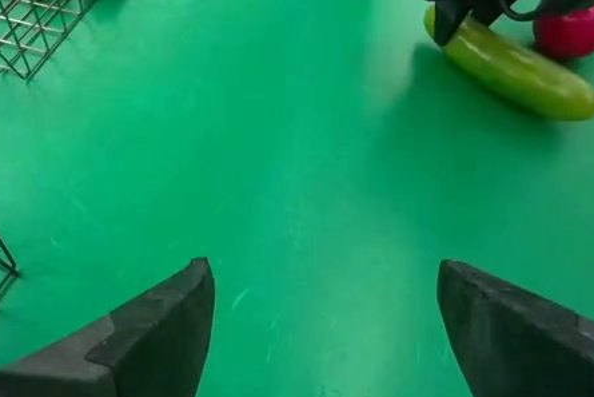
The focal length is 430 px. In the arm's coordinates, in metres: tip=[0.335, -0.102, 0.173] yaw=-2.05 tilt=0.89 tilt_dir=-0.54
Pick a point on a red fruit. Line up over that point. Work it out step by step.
Red fruit: pixel (571, 35)
Going straight down, the gripper lands at: (289, 381)
Gap right in the picture ≈ 0.235 m
Gap up in the picture ≈ 0.262 m
Picture right, in the arm's axes = (cos(yaw), sin(yaw)) = (cos(-2.05), sin(-2.05)) = (-0.461, -0.887)
Picture up, in the arm's axes = (-sin(yaw), cos(yaw)) = (0.887, -0.461)
Move = gap right * picture right + gap up * picture up = 0.235 * (-0.461, -0.887) + 0.262 * (0.887, -0.461) = (0.124, -0.329) m
Target = tip + move = (0.335, -0.102) + (0.124, -0.329) = (0.459, -0.431) m
Length of the move = sqrt(0.124^2 + (-0.329)^2) = 0.352 m
Lined up before moving (within 0.02 m)? 0.352 >= 0.02, so no
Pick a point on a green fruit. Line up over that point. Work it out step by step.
Green fruit: pixel (509, 68)
Going straight down, the gripper lands at: (289, 381)
Gap right in the picture ≈ 0.177 m
Gap up in the picture ≈ 0.232 m
Picture right, in the arm's axes = (cos(yaw), sin(yaw)) = (cos(-2.05), sin(-2.05)) = (-0.461, -0.887)
Picture up, in the arm's axes = (-sin(yaw), cos(yaw)) = (0.887, -0.461)
Move = gap right * picture right + gap up * picture up = 0.177 * (-0.461, -0.887) + 0.232 * (0.887, -0.461) = (0.124, -0.264) m
Target = tip + move = (0.335, -0.102) + (0.124, -0.264) = (0.459, -0.366) m
Length of the move = sqrt(0.124^2 + (-0.264)^2) = 0.292 m
Lined up before moving (within 0.02 m)? 0.292 >= 0.02, so no
